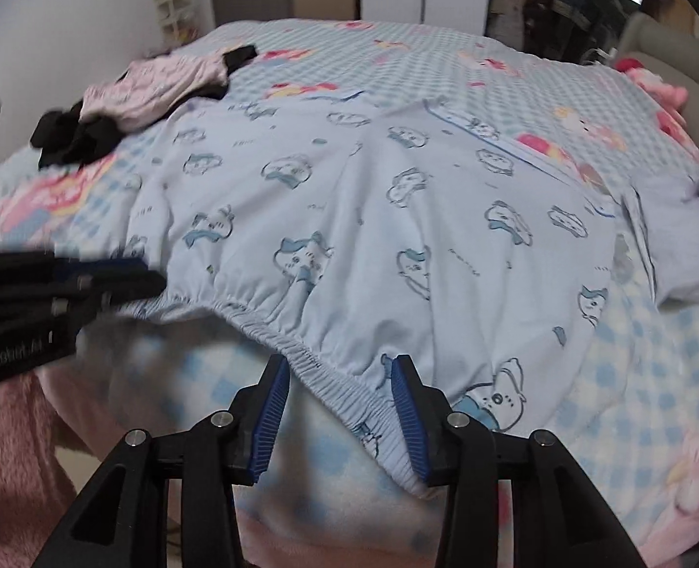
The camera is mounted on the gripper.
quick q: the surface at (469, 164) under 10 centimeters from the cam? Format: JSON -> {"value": false}
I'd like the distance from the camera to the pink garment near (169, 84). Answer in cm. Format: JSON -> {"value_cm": 33.1}
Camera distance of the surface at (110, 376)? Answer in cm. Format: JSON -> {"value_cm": 12.9}
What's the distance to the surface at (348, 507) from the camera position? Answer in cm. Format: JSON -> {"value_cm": 10.2}
